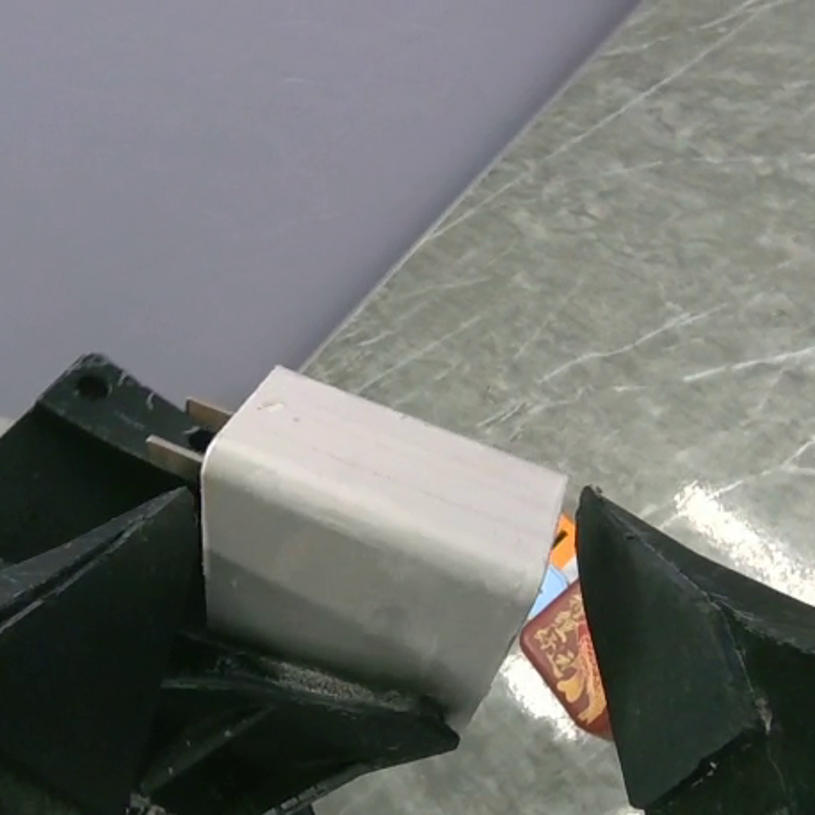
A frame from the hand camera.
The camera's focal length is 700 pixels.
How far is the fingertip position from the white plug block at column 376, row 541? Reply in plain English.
Around 46 mm, I'd say.
